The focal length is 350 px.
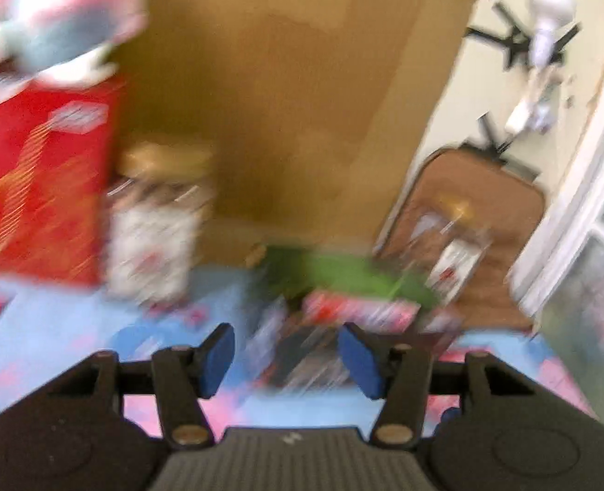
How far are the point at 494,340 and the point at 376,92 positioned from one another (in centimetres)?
40.7

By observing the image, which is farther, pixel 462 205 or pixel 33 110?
pixel 462 205

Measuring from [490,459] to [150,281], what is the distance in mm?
303

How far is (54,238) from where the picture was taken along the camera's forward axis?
25.2cm

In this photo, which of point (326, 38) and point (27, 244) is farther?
point (326, 38)

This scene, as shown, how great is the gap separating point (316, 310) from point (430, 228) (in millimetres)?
263

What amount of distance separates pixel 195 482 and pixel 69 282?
1.040 ft

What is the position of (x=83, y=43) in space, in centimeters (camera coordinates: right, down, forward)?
(-16.9, -15.9, 19.5)

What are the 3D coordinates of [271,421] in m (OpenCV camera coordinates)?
(-0.023, 0.140, 0.249)

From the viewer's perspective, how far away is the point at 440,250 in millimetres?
432

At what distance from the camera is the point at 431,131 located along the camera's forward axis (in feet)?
1.475

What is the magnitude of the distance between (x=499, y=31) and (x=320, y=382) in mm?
533

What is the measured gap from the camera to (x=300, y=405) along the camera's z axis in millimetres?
273

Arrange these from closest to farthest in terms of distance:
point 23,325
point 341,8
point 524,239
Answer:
point 23,325 → point 341,8 → point 524,239

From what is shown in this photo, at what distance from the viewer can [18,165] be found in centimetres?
20.5

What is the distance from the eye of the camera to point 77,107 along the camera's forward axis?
0.667 ft

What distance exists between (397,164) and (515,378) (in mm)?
428

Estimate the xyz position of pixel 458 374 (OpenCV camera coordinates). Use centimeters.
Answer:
(4.6, 3.7, 8.8)

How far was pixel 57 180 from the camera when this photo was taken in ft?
0.743

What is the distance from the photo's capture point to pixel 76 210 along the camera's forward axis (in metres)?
0.247

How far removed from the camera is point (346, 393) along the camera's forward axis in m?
0.300

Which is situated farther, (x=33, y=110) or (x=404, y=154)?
(x=404, y=154)

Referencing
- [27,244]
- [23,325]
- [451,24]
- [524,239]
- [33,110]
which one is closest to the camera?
[33,110]
